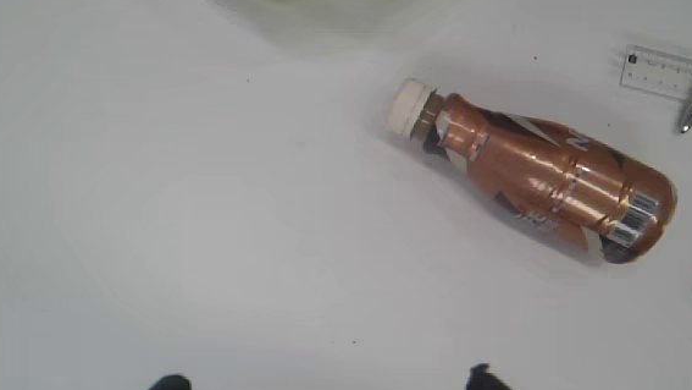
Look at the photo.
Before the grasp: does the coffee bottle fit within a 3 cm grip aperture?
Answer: no
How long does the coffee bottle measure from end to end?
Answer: approx. 16.4 cm
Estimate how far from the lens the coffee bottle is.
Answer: approx. 33.2 cm
